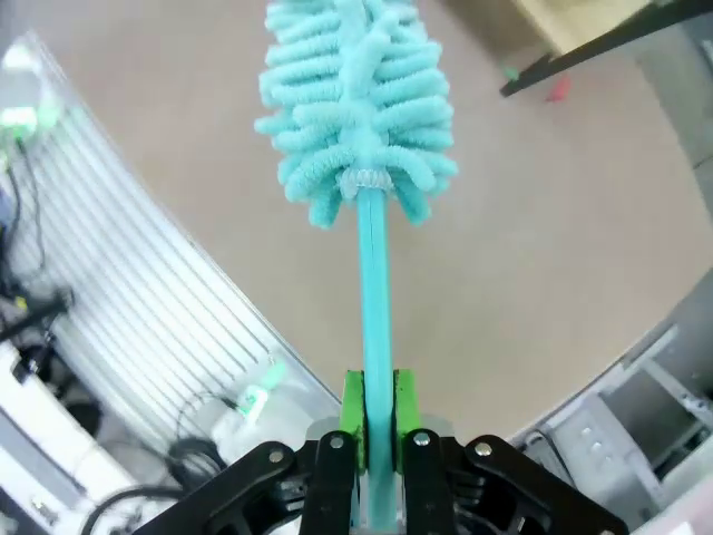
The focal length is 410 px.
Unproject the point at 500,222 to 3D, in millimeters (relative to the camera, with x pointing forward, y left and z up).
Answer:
(436, -175, 65)

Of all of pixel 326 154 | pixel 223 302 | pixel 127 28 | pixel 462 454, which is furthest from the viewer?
pixel 223 302

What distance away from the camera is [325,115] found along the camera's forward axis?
0.425ft

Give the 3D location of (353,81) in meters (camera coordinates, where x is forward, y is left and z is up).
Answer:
(0.128, -0.003, 0.068)

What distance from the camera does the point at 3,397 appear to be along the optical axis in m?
0.705

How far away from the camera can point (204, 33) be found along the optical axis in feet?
1.375

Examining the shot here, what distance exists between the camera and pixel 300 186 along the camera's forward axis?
13.6cm

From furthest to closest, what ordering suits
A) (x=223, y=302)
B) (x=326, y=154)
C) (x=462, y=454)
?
1. (x=223, y=302)
2. (x=326, y=154)
3. (x=462, y=454)

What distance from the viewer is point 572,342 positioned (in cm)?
46.2

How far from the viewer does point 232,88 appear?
17.15 inches

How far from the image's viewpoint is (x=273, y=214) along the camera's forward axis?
472mm

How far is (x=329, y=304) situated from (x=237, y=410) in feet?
1.245

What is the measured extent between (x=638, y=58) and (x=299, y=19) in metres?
0.463

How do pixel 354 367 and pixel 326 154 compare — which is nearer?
pixel 326 154

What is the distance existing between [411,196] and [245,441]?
2.349 feet

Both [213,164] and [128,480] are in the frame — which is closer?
[213,164]

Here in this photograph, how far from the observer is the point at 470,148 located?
0.418m

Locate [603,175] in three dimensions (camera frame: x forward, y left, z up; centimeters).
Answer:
(39.9, -30.1, 12.1)

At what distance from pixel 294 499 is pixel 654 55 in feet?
1.898

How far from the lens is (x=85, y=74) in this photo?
0.450 m

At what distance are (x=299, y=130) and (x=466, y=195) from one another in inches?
13.25

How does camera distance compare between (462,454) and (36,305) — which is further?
(36,305)

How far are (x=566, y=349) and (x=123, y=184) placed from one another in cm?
74.2
